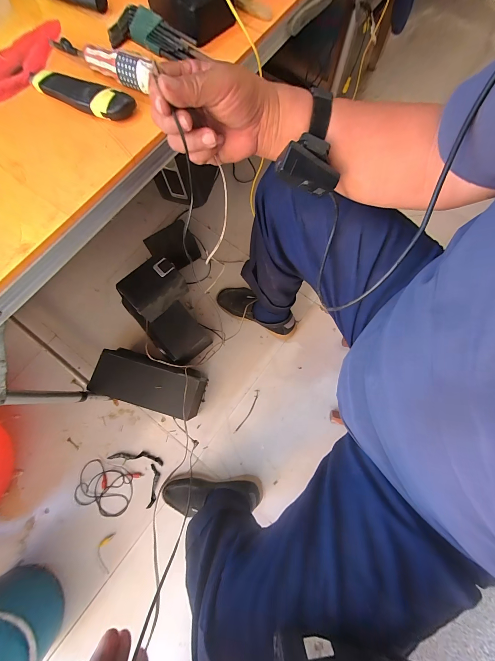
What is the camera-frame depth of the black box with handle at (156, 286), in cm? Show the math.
Opposite edges: (122, 302), (171, 263)
Physical size across the line of sight: about 16.1 cm
Size in the image = sqrt((171 - 122)^2 + (302 - 263)^2) = 63 px
Focal length: about 250 px
Distance = focal length * physical size / size in the image = 250 * 16.1 / 63 = 63.9 cm
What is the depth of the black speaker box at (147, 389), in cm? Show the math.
Opposite edges: (95, 367), (203, 398)
Physical size across the line of sight: about 31.5 cm
Size in the image = sqrt((203 - 95)^2 + (398 - 367)^2) = 112 px
Distance = focal length * physical size / size in the image = 250 * 31.5 / 112 = 70.3 cm
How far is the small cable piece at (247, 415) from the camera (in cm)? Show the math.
Opposite edges: (258, 389), (236, 432)
Physical size across the line of sight: about 14.5 cm
Size in the image = sqrt((258 - 236)^2 + (432 - 389)^2) = 48 px
Distance = focal length * physical size / size in the image = 250 * 14.5 / 48 = 75.5 cm
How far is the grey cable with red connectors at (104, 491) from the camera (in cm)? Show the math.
Opposite edges: (79, 474), (132, 499)
Physical size across the line of sight: about 16.4 cm
Size in the image = sqrt((132 - 79)^2 + (499 - 474)^2) = 59 px
Distance = focal length * physical size / size in the image = 250 * 16.4 / 59 = 69.5 cm
